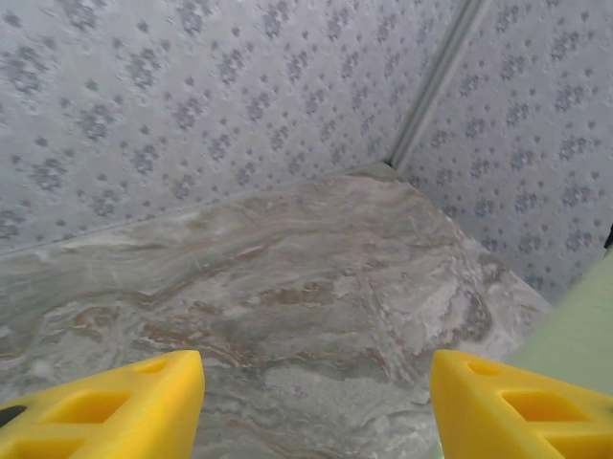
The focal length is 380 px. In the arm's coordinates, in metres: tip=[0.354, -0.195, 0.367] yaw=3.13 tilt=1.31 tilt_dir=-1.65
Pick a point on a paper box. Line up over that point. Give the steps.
Paper box: pixel (575, 335)
Where the gripper would land: below the image
Error right in the image ≈ 0.086 m
Error up in the image ≈ 0.023 m
Image right, in the arm's axes = (cos(yaw), sin(yaw)) = (cos(3.13), sin(3.13)) = (-1.000, 0.012)
Image up, in the arm's axes = (-sin(yaw), cos(yaw)) = (-0.012, -1.000)
Move = error right × image right + error up × image up = 0.086 × (-1.000, 0.012) + 0.023 × (-0.012, -1.000) = (-0.086, -0.022) m
Goal = tip + move = (0.354, -0.195) + (-0.086, -0.022) = (0.268, -0.217) m
Length of the move = √((-0.086)² + (-0.022)²) = 0.089 m
Lined up to begin with (within 0.02 m)? 0.089 ≥ 0.02, so no
